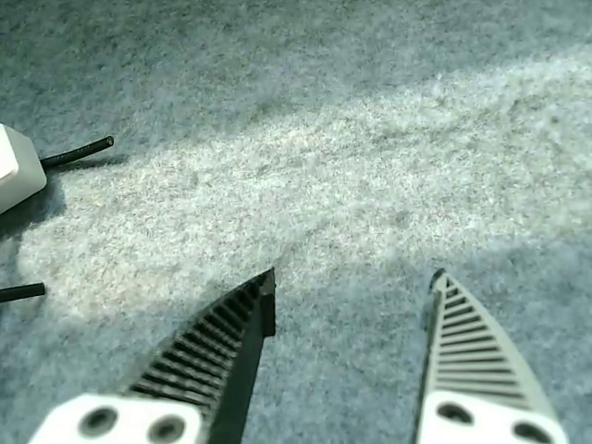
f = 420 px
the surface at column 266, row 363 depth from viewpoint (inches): 6.0
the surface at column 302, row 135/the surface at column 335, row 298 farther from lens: surface at column 302, row 135
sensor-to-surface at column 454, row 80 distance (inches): 7.4
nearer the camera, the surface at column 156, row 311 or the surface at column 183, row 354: surface at column 183, row 354
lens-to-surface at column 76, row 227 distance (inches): 7.4
